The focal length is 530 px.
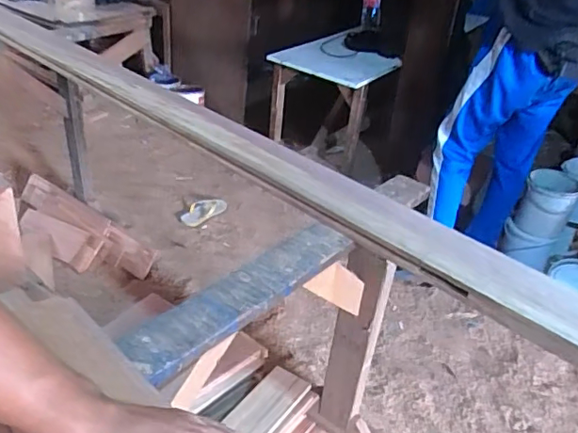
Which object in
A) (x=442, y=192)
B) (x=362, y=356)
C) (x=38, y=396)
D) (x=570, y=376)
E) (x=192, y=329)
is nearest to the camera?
(x=38, y=396)

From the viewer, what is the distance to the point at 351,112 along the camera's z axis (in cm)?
225.6

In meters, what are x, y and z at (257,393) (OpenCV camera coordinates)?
(-0.082, 0.458, 1.371)

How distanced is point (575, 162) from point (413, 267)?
1.348 meters

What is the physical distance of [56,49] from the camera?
1481 millimetres

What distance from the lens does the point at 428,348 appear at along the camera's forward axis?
1.731 metres

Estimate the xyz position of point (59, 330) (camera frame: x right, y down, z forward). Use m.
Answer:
(-0.258, 0.129, 0.586)

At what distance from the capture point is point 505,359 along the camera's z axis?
174.2 cm

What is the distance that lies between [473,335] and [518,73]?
82.7cm

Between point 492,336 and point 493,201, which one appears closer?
point 492,336

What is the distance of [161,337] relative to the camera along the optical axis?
27.95 inches

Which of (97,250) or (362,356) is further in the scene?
(97,250)

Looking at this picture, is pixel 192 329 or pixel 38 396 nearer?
pixel 38 396

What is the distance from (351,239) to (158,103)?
0.618 meters

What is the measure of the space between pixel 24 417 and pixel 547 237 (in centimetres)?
185.3

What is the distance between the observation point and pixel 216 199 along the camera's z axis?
2421 millimetres

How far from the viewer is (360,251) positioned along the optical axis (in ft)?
3.596

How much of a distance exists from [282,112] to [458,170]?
0.933m

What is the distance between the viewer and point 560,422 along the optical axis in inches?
60.04

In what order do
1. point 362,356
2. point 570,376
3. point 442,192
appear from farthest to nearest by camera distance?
point 442,192 → point 570,376 → point 362,356

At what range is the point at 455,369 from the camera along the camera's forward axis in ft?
5.490

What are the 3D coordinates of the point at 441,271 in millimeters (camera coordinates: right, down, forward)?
(233, 84, 831)

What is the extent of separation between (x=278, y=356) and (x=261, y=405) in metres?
0.350
